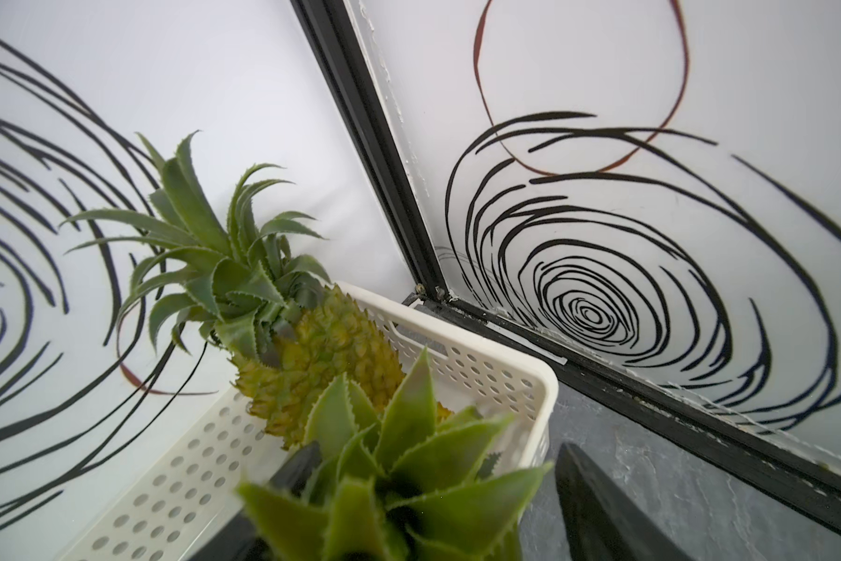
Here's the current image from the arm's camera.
Q: If the image were cropped to keep only x >= width / 2, would the part of the white basket @ (179, 502) be cut out?
A: Yes
Q: Which border of the image, left or right, is nearer to the white basket @ (179, 502)?
A: Left
